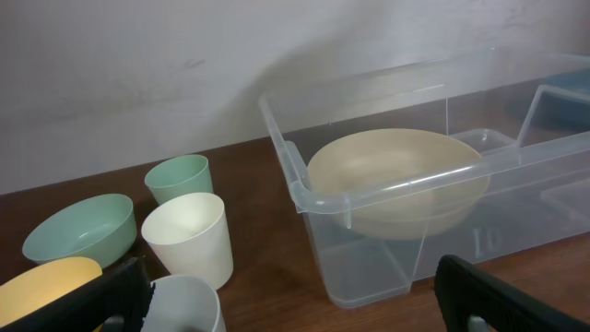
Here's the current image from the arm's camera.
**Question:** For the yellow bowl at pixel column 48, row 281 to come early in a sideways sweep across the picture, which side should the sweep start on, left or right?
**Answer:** left

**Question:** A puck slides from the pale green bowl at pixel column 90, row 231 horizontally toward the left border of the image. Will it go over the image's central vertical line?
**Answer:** no

